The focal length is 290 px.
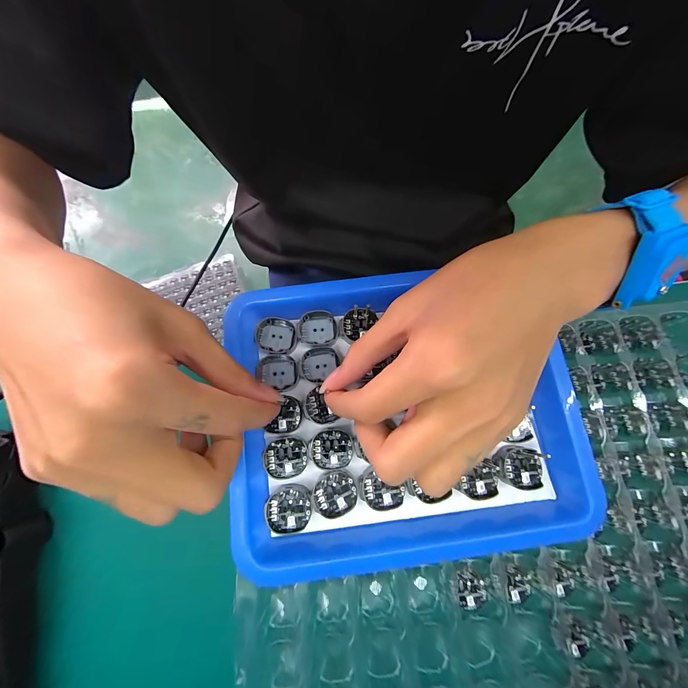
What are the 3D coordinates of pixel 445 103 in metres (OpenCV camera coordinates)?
(0.085, -0.201, 0.246)

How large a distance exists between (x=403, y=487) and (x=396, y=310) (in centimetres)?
11.3

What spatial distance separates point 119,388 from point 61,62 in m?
0.218

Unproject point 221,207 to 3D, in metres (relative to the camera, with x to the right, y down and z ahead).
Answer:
(-0.440, -0.490, 1.054)

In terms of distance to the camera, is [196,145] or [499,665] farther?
[196,145]

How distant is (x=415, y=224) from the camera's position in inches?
12.13

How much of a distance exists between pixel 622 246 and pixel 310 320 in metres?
0.179

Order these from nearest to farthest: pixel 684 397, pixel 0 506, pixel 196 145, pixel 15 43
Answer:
pixel 15 43, pixel 0 506, pixel 684 397, pixel 196 145

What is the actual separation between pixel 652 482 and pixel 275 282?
378 millimetres

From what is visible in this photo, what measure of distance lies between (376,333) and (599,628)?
0.802ft

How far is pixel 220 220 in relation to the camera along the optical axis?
1044 mm

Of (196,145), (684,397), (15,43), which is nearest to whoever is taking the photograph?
(15,43)

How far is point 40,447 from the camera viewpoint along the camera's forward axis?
0.350ft

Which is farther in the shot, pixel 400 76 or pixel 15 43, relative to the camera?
pixel 400 76

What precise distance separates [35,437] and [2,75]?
21.8 centimetres

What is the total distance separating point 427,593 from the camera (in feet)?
0.669

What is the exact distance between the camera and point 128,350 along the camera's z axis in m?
0.106

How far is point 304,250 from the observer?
0.324 metres

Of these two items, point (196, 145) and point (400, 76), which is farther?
point (196, 145)

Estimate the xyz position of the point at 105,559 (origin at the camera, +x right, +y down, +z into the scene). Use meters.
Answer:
(-0.182, 0.165, 0.225)

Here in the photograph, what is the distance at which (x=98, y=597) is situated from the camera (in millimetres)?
214

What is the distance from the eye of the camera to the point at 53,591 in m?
0.201

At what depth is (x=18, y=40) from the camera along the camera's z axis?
0.163m
